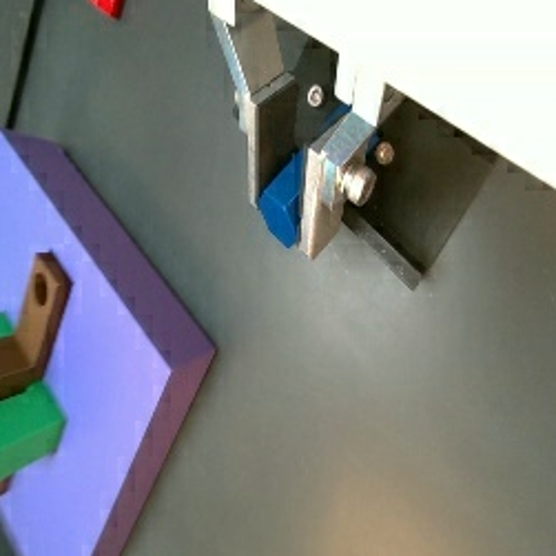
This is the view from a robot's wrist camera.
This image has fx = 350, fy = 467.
Taking depth into account, the spot at (x=399, y=464) and the fixture located at (x=441, y=202) are 12 centimetres apart.
Measured from the camera, the closer of the fixture located at (x=441, y=202) and the spot at (x=293, y=328) is the fixture located at (x=441, y=202).
The estimated depth of the spot at (x=151, y=521) from the camera is 31 centimetres.
The spot at (x=362, y=455) has a depth from the camera of 22 centimetres.
Relative to the spot at (x=382, y=417), the spot at (x=222, y=240) is further back by 4 centimetres.
